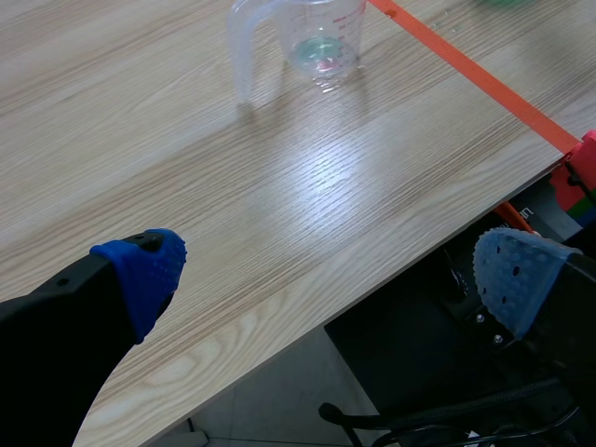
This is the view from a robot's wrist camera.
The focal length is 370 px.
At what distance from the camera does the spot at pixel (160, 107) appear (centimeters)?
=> 36.0
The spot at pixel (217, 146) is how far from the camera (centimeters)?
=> 33.2
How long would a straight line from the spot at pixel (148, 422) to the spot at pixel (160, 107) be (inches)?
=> 11.0
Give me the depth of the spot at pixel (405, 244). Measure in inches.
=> 10.9
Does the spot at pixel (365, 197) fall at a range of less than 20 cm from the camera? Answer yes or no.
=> No.
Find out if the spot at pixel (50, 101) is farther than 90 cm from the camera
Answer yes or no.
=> No.
